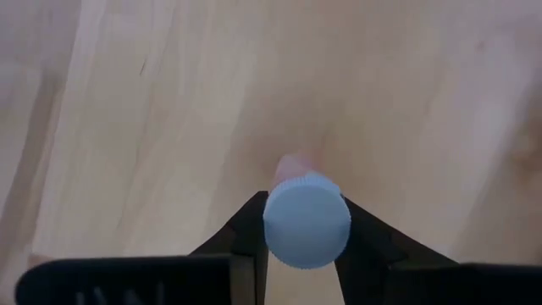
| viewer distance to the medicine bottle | 8 cm. |
